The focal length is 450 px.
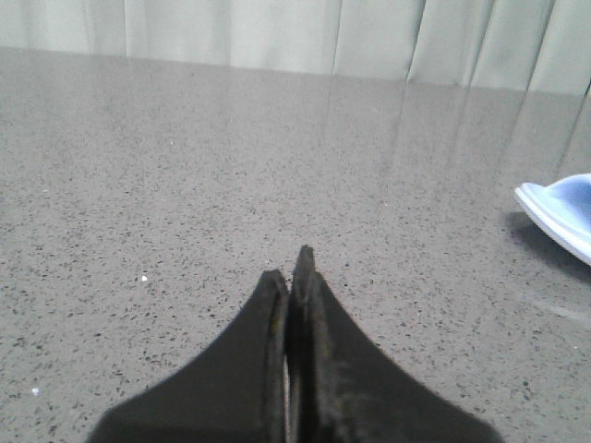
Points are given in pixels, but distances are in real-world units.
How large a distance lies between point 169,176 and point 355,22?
421mm

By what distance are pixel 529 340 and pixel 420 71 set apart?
0.534 m

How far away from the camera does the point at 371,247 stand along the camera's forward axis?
0.303 meters

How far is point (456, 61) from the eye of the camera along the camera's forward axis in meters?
0.690

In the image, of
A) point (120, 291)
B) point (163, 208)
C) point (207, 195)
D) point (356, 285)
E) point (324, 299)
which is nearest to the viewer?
point (324, 299)

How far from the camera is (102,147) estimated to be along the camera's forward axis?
16.09 inches

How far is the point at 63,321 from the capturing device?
22.4 centimetres

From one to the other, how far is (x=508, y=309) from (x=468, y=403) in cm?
7.9

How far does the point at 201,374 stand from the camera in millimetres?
70

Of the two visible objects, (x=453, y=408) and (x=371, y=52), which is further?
(x=371, y=52)

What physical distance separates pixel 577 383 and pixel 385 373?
195 millimetres

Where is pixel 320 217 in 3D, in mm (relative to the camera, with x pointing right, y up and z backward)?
(18, -12, -332)

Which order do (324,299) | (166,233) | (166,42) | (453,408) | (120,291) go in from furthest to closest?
(166,42) → (166,233) → (120,291) → (324,299) → (453,408)

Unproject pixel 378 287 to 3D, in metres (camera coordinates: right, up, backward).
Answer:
(0.048, -0.051, -0.267)

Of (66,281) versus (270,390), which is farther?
(66,281)

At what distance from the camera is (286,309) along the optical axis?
0.108 meters

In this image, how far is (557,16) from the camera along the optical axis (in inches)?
26.18

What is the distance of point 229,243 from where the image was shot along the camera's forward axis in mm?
293

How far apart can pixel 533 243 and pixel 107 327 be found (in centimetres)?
28.2

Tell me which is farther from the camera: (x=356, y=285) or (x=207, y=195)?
(x=207, y=195)

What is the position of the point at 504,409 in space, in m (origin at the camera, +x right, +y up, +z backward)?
(0.091, -0.091, -0.200)

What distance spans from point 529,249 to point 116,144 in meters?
0.351

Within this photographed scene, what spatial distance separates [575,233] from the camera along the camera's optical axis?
0.289 metres
